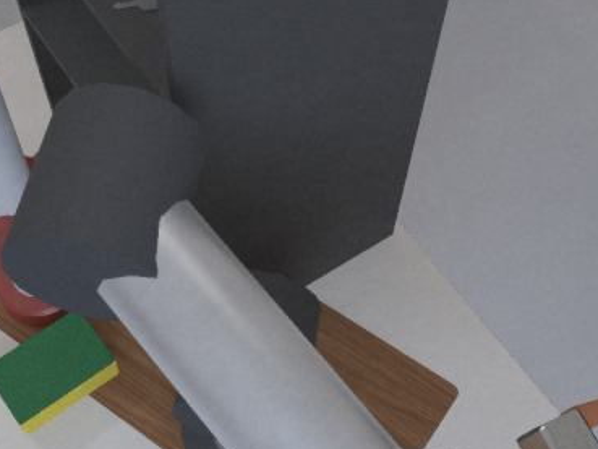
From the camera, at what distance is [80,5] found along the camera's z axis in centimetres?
96.3

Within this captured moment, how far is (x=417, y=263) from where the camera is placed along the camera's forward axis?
1048 mm

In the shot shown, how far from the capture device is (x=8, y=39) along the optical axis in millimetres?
1205

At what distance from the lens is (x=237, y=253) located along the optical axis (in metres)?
0.863

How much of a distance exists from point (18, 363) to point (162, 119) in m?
0.460

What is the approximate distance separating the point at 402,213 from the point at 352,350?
3.031 ft

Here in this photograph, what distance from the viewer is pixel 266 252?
89.9 cm

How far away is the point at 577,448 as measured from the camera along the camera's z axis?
64.3 centimetres

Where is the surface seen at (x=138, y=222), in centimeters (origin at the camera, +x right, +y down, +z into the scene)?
(-9.4, -0.1, 53.2)

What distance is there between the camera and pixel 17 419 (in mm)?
895

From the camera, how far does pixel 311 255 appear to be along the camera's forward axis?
971 millimetres

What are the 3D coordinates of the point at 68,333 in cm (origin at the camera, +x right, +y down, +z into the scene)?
(-24.1, 11.4, 94.5)

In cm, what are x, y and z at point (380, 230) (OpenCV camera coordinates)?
(9.1, 0.7, 103.4)

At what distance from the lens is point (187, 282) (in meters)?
0.535
